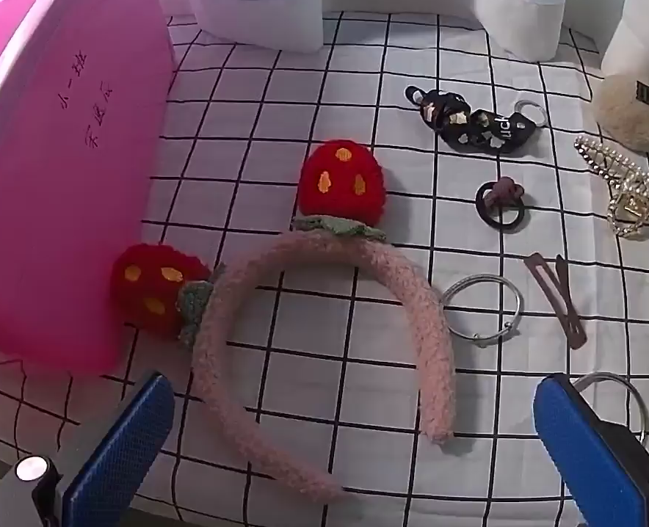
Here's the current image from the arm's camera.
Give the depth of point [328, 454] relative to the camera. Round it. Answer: approx. 24 centimeters
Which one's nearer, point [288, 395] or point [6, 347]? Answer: point [6, 347]
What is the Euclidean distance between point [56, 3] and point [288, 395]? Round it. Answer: approx. 24 centimeters
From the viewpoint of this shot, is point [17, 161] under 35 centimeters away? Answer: yes
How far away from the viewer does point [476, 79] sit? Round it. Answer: approx. 34 centimeters
